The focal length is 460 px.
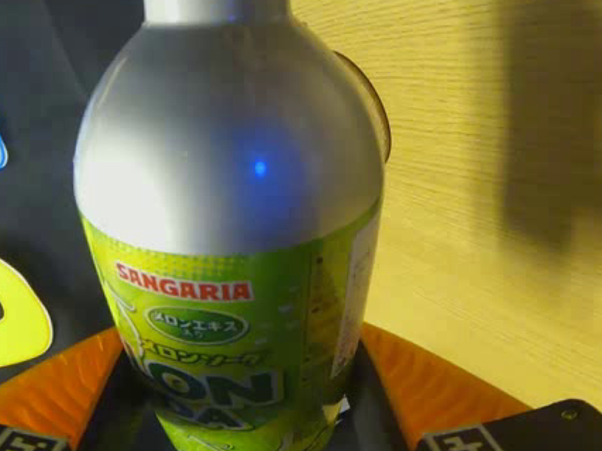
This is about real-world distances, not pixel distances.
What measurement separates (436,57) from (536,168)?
0.079 m

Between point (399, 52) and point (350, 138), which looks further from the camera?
point (399, 52)

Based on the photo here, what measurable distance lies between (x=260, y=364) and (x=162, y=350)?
0.86 inches

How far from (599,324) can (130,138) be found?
9.12 inches

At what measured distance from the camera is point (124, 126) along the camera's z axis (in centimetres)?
7.3

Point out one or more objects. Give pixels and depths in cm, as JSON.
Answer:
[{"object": "silver aluminium bottle", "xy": [227, 185], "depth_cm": 7.3}, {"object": "wooden table", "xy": [598, 114], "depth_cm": 14.7}]

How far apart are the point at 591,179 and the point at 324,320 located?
0.463ft

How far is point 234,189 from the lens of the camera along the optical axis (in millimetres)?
73

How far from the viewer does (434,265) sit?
12.39 inches

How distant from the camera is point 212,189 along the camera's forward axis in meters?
0.073

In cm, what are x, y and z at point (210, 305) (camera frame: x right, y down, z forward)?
(-1.7, 1.8, 8.6)

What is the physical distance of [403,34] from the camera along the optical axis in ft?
0.711

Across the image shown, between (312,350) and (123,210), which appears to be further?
(312,350)

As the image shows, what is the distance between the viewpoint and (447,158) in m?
0.246

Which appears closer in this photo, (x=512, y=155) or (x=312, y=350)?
(x=312, y=350)

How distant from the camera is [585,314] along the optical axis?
0.661 feet

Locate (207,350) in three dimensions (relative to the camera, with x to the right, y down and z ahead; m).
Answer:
(-0.019, 0.031, 0.094)

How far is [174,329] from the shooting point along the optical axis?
9.1 cm
